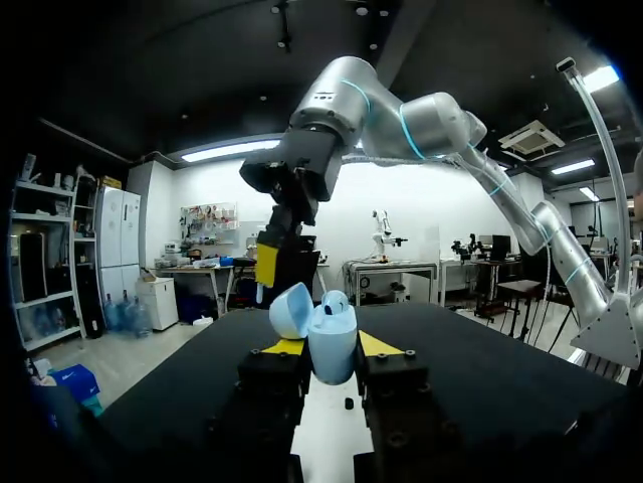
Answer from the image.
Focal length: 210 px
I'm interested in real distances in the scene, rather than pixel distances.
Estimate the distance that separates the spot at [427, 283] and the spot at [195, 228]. 3.77 m.
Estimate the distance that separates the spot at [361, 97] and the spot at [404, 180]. 3.34 m.
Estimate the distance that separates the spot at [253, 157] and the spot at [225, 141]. 3.29 m.
